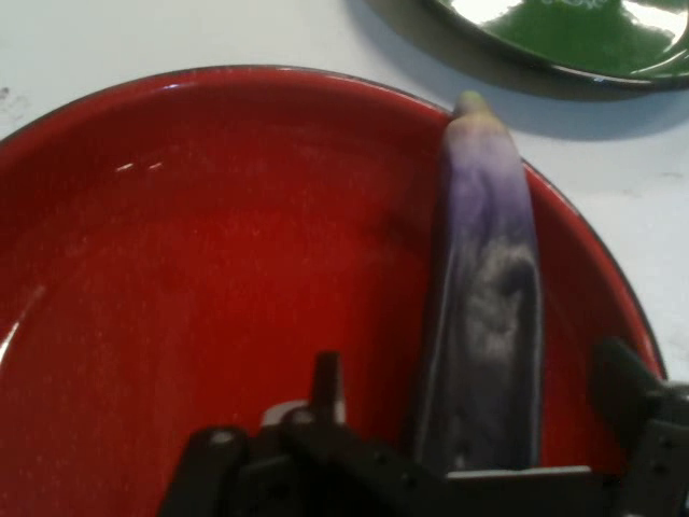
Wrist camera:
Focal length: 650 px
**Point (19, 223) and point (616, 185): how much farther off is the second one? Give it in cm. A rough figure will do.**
7 cm.

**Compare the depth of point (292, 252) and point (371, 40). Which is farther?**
Point (371, 40).

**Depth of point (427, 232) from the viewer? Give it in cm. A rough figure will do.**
26 cm.

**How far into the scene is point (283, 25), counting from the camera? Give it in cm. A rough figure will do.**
31 cm.

